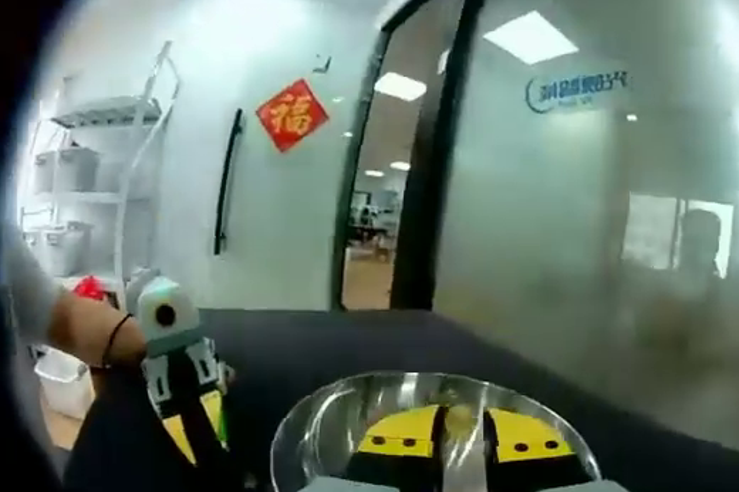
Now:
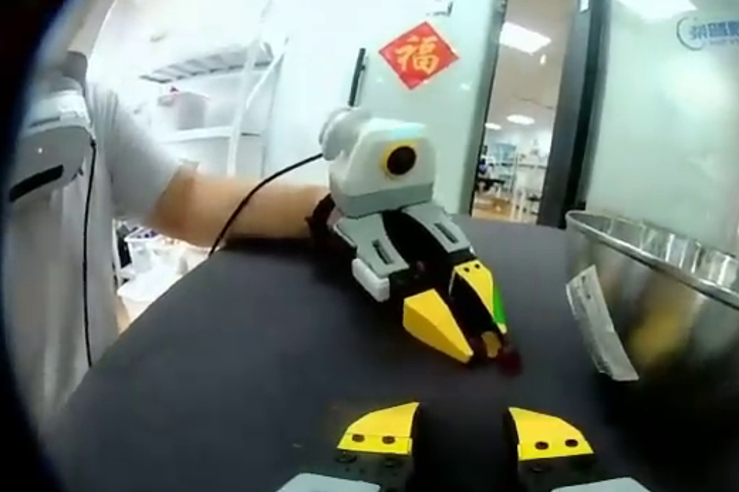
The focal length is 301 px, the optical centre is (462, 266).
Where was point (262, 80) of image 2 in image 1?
[149, 138]
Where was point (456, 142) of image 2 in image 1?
[325, 207]
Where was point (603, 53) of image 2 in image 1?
[454, 118]
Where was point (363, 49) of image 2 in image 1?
[240, 109]
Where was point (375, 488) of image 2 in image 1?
on the gripper
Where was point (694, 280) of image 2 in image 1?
moved
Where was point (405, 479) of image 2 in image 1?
on the gripper
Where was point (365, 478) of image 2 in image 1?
on the gripper
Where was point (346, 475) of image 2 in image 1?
on the gripper
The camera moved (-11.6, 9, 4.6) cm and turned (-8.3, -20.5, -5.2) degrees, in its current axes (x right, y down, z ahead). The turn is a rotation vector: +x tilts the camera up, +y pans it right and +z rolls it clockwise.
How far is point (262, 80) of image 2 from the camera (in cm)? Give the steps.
In image 1: (149, 138)
Lens distortion: too large to triangulate
Depth by eye ≈ 126.0 cm
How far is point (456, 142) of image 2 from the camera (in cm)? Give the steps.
In image 1: (325, 207)
Lens distortion: too large to triangulate
Depth by eye ≈ 159.3 cm
